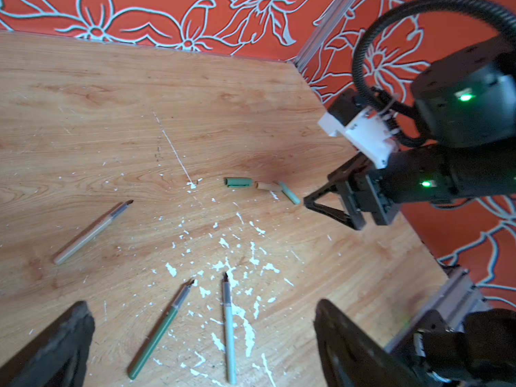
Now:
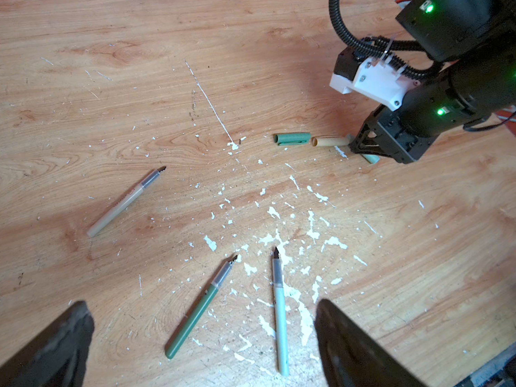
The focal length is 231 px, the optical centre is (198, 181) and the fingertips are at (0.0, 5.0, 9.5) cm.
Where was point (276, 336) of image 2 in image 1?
[226, 350]
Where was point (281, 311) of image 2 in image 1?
[230, 327]
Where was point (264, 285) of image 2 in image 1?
[216, 305]
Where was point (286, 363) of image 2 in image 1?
[234, 373]
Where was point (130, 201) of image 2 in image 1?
[99, 231]
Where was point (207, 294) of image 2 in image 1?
[168, 315]
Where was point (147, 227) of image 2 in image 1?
[114, 255]
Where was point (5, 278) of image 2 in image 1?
out of view
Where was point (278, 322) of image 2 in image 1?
[227, 337]
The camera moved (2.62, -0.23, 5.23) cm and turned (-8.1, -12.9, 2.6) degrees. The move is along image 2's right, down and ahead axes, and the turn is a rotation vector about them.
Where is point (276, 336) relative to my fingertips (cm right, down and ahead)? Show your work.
Match in image 1: (226, 350)
Lens distortion: small
With the camera's turn undone = (226, 350) rotated by (8.1, 12.9, -2.6) degrees = (283, 309)
Shift in y = 309 - 336 = -27 px
Pixels from centre = 309 - 181 = 128 px
Depth = (focal length * move down - pixels from centre * move ahead) / shift = (231 * (-0.23) - 128 * 5.23) / (-27) = (-53.13 - 669.44) / (-27) = -722.57 / (-27) = 26.8 cm
Right of the camera: about 9.1 cm
Down from the camera: about 16.9 cm
Offset = (right, down, depth) - fingertips = (9.1, 16.9, 26.8) - (0.0, 5.0, 9.5) = (9.1, 11.9, 17.3) cm
Between the fingers? no
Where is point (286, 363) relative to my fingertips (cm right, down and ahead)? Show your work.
Match in image 1: (234, 373)
Lens distortion: small
With the camera's turn undone = (234, 373) rotated by (8.1, 12.9, -2.6) degrees = (291, 330)
Shift in y = 330 - 363 = -33 px
Pixels from centre = 330 - 181 = 149 px
Depth = (focal length * move down - pixels from centre * move ahead) / shift = (231 * (-0.23) - 149 * 5.23) / (-33) = (-53.13 - 779.27) / (-33) = -832.4 / (-33) = 25.2 cm
Right of the camera: about 9.6 cm
Down from the camera: about 18.7 cm
Offset = (right, down, depth) - fingertips = (9.6, 18.7, 25.2) - (0.0, 5.0, 9.5) = (9.6, 13.7, 15.7) cm
Between the fingers? no
